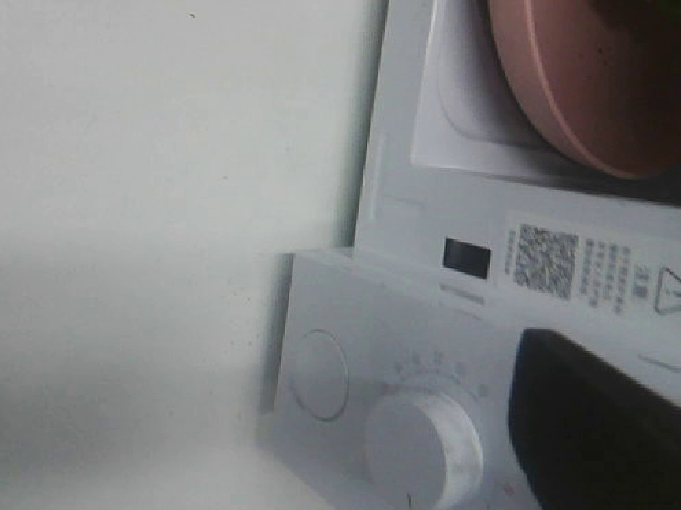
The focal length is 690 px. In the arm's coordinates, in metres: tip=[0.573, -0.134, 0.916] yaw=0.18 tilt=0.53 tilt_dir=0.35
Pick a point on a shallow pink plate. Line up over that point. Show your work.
Shallow pink plate: pixel (596, 61)
Going straight down, the gripper lands at: (25, 177)
Gap right in the picture ≈ 0.258 m
Gap up in the picture ≈ 0.035 m
Picture right, in the arm's axes = (cos(yaw), sin(yaw)) = (cos(0.18), sin(0.18)) = (0.984, 0.179)
Picture up, in the arm's axes = (-sin(yaw), cos(yaw)) = (-0.179, 0.984)
Move = gap right × picture right + gap up × picture up = 0.258 × (0.984, 0.179) + 0.035 × (-0.179, 0.984) = (0.248, 0.081) m
New position = tip + move = (0.573, -0.134) + (0.248, 0.081) = (0.821, -0.053) m
Distance to move = √(0.248² + 0.081²) = 0.261 m
Lined up to begin with (within 0.02 m)? 0.261 ≥ 0.02, so no
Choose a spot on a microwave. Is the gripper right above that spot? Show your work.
Microwave: pixel (486, 386)
Going straight down, the gripper lands at: (25, 177)
Gap right in the picture ≈ 0.110 m
Gap up in the picture ≈ -0.056 m
Picture right, in the arm's axes = (cos(yaw), sin(yaw)) = (cos(0.18), sin(0.18)) = (0.984, 0.179)
Picture up, in the arm's axes = (-sin(yaw), cos(yaw)) = (-0.179, 0.984)
Move = gap right × picture right + gap up × picture up = 0.110 × (0.984, 0.179) + (-0.056) × (-0.179, 0.984) = (0.118, -0.035) m
New position = tip + move = (0.573, -0.134) + (0.118, -0.035) = (0.691, -0.169) m
Distance to move = √(0.118² + (-0.035)²) = 0.123 m
Lined up (within 0.02 m)? 0.123 ≥ 0.02, so no
